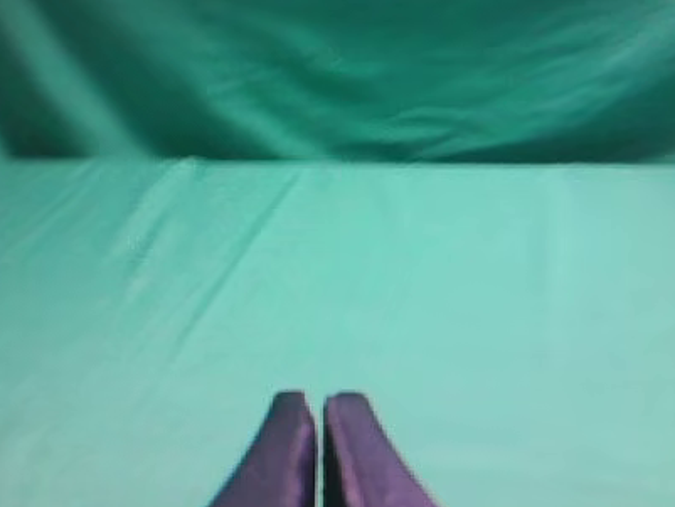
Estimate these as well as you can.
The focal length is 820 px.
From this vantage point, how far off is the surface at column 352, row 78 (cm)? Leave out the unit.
74.4
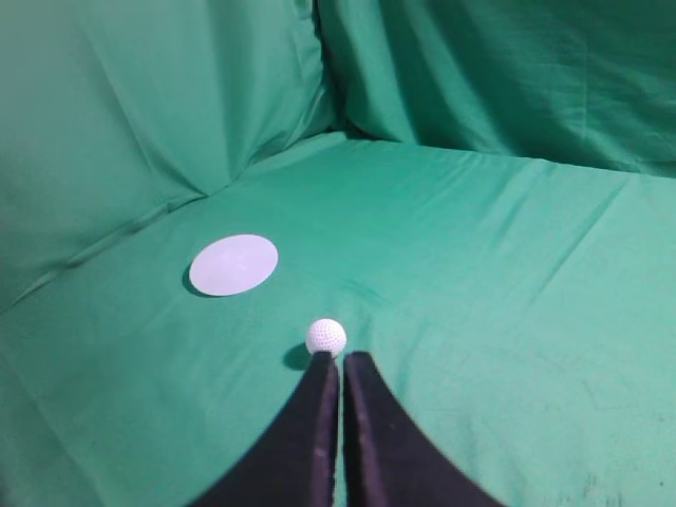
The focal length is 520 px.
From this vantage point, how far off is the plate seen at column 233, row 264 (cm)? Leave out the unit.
67.7
